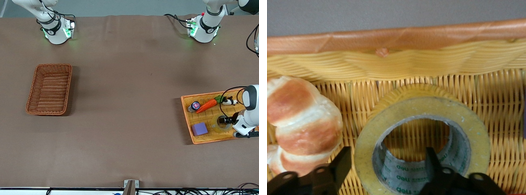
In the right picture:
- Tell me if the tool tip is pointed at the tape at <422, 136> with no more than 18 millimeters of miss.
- No.
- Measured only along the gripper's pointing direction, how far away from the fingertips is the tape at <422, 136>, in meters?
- Close to 0.016 meters.
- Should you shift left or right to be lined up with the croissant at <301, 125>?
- Going by the photo, left.
